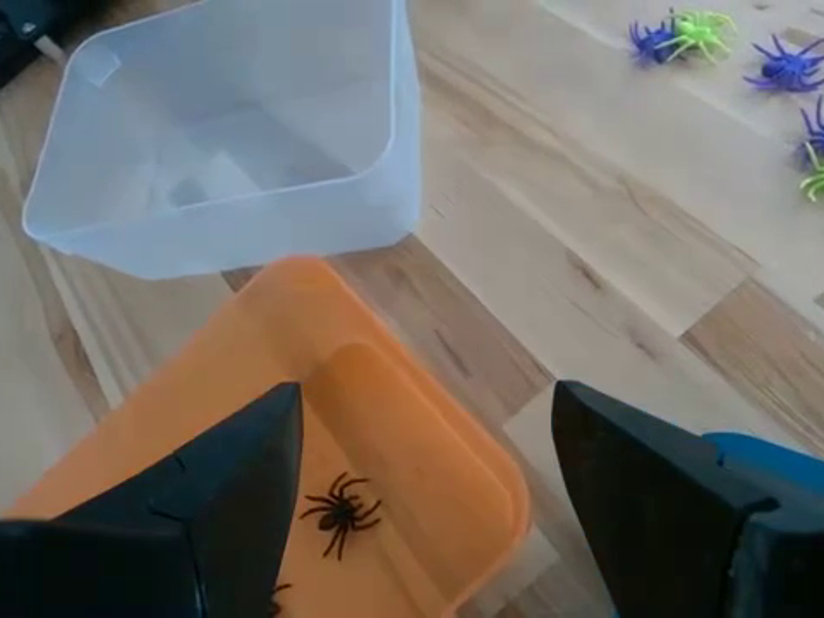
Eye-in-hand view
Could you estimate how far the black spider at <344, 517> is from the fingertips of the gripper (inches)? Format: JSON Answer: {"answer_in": 5.5}
